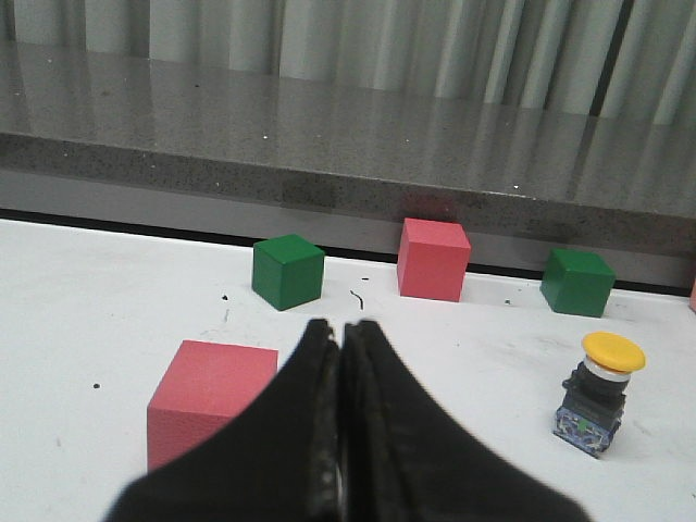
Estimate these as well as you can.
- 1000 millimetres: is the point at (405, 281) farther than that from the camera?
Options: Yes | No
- No
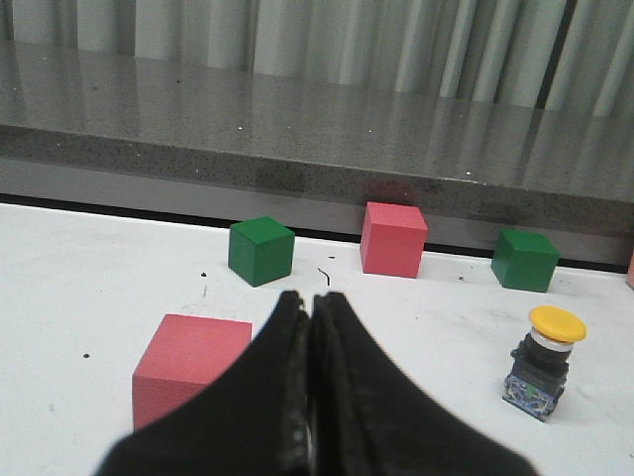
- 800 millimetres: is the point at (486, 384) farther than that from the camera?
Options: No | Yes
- No
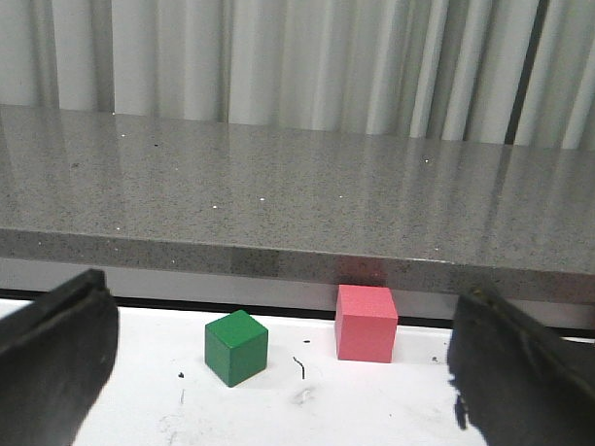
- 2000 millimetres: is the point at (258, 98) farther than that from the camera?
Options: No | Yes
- No
